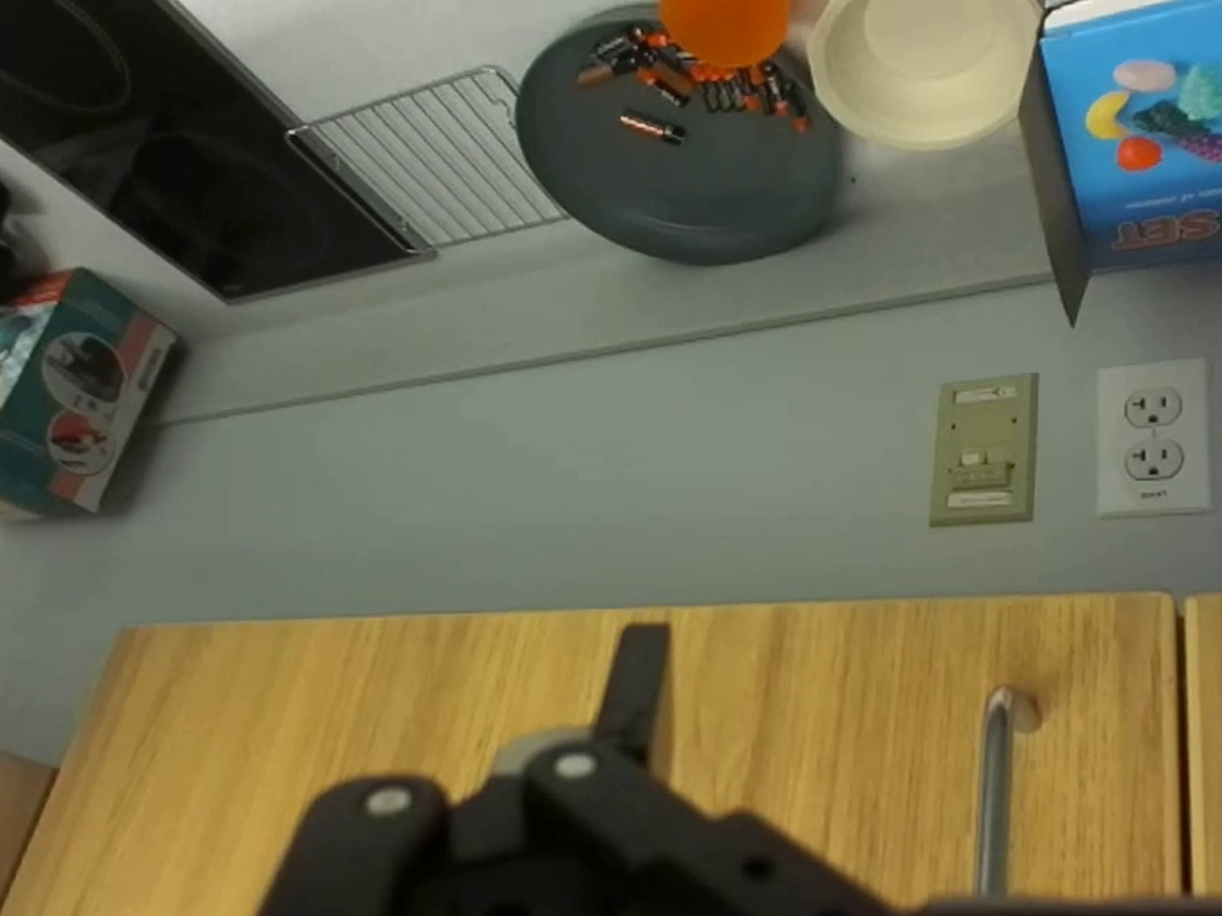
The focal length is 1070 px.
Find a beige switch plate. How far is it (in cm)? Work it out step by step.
Location: (983, 409)
Edge pixels: (935, 448), (1032, 451)
Apparent size = √((1032 − 935)² + (451 − 448)²) = 97 px
Actual size ≈ 6.7 cm
Depth = focal length × actual size ÷ apparent size = 1070 × 6.7 ÷ 97 = 73.9 cm
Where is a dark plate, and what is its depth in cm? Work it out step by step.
Location: (712, 201)
Edge pixels: (522, 88), (837, 193)
Apparent size = √((837 − 522)² + (193 − 88)²) = 332 px
Actual size ≈ 25.4 cm
Depth = focal length × actual size ÷ apparent size = 1070 × 25.4 ÷ 332 = 81.9 cm
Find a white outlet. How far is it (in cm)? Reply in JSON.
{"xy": [1152, 395], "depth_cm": 70.3}
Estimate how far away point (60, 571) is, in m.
1.217
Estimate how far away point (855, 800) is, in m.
0.304
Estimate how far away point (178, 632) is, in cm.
48.1
